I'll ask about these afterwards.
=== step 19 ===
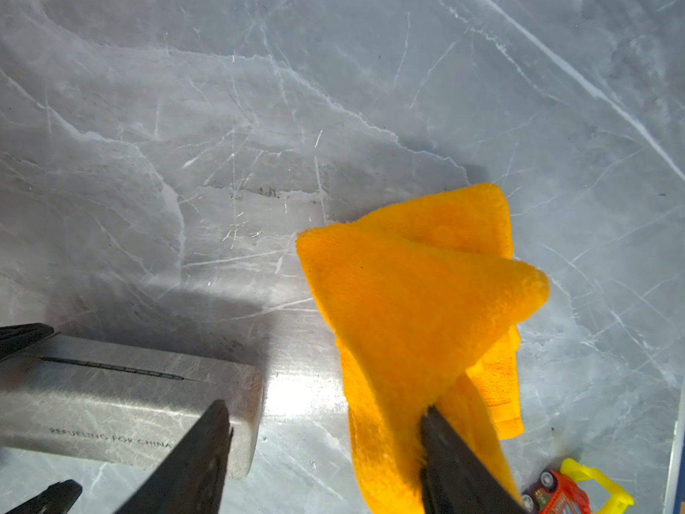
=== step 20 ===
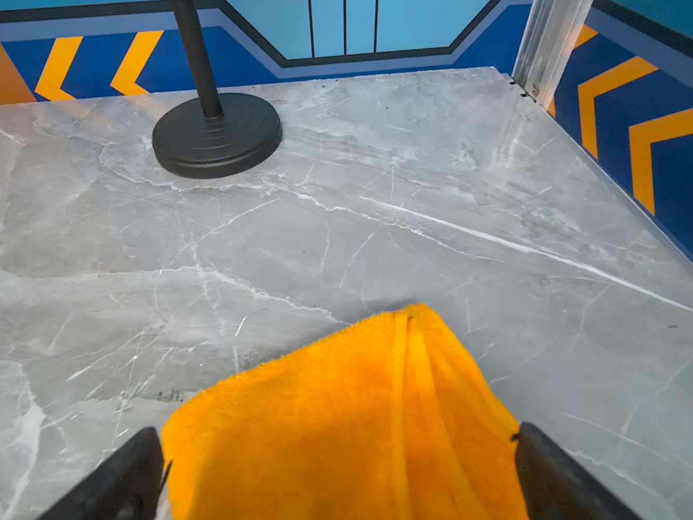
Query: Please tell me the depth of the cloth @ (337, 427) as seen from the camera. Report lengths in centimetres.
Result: 15 cm.
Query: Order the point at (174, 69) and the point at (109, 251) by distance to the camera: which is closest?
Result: Closer: the point at (109, 251)
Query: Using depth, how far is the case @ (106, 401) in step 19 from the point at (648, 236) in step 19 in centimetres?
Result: Roughly 36 cm in a straight line.
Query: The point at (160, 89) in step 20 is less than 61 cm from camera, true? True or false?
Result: true
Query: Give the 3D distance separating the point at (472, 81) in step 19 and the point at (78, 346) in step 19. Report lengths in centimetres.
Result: About 29 cm, straight-line.
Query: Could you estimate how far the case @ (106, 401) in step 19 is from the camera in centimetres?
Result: Maybe 14 cm.
